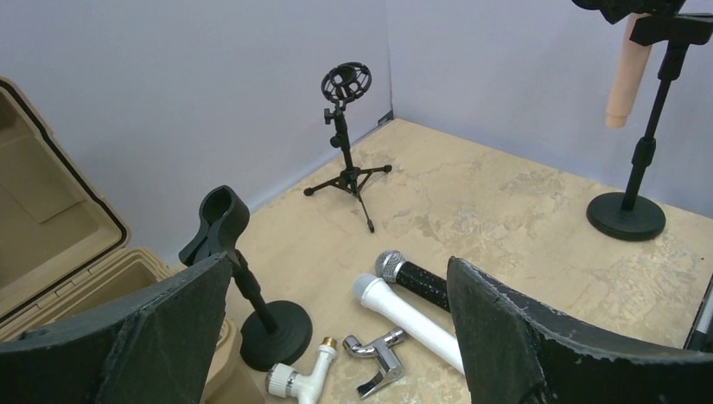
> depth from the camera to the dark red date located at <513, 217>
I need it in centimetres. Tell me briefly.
I don't see a dark red date.
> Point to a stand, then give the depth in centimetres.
<645, 151>, 52.8cm
